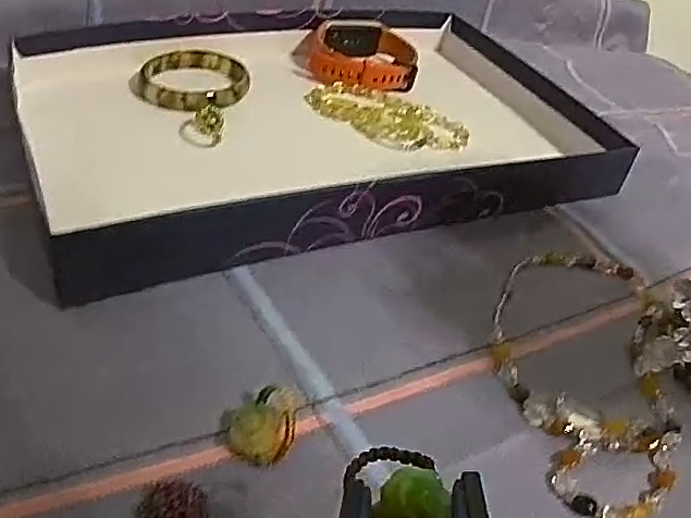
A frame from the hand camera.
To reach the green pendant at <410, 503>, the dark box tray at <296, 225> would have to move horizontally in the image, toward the right.
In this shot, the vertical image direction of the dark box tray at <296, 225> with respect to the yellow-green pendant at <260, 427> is up.
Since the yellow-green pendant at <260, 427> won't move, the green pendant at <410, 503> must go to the left in the image to meet it.
